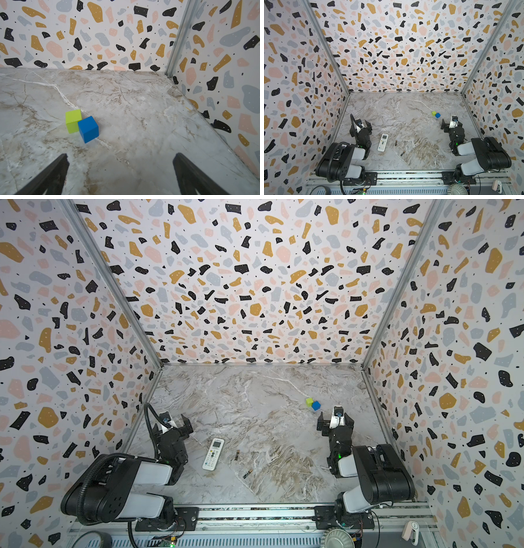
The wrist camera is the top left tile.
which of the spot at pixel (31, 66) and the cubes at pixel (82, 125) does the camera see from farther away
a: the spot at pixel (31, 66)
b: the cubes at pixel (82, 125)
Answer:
a
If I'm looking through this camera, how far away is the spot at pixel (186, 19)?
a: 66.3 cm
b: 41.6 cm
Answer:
b
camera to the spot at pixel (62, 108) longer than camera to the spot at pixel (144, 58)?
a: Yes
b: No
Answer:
b
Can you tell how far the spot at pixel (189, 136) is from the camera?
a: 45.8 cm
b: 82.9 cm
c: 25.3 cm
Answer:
c
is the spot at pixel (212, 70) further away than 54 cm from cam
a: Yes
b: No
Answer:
b
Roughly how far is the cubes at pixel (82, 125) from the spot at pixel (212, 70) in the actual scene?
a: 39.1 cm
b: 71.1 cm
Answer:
a
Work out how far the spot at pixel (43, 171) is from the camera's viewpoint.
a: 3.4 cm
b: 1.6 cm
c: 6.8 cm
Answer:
c
